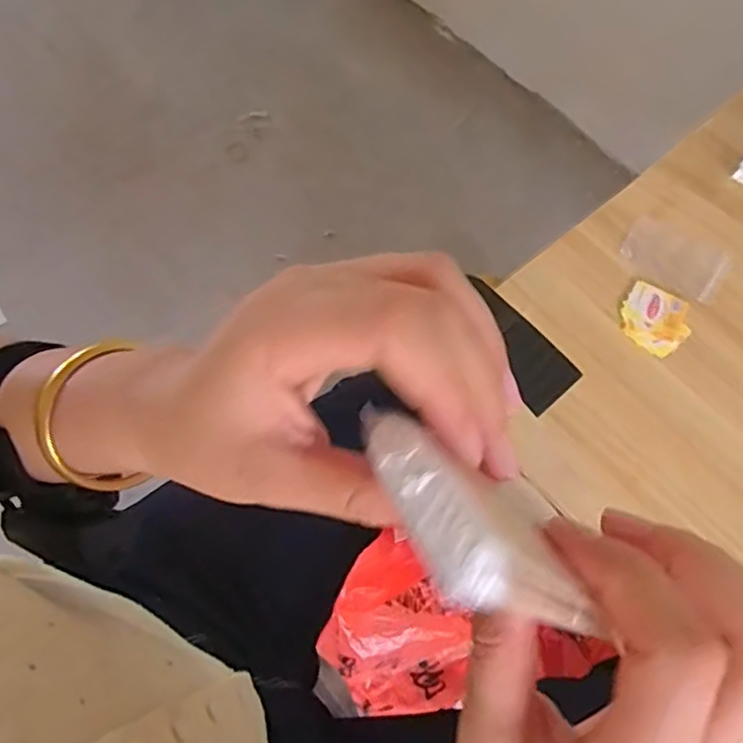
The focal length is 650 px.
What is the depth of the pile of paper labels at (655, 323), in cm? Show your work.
Edge pixels: (623, 299), (686, 340)
Physical size ~ 7.2 cm
Apparent size = sqrt((686 - 623)**2 + (340 - 299)**2) = 75 px
Distance from the camera = focal length * physical size / apparent size = 650 * 7.2 / 75 = 62.4 cm
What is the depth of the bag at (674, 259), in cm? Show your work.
Edge pixels: (625, 237), (720, 281)
Physical size ~ 10.6 cm
Apparent size = sqrt((720 - 625)**2 + (281 - 237)**2) = 105 px
Distance from the camera = focal length * physical size / apparent size = 650 * 10.6 / 105 = 65.6 cm
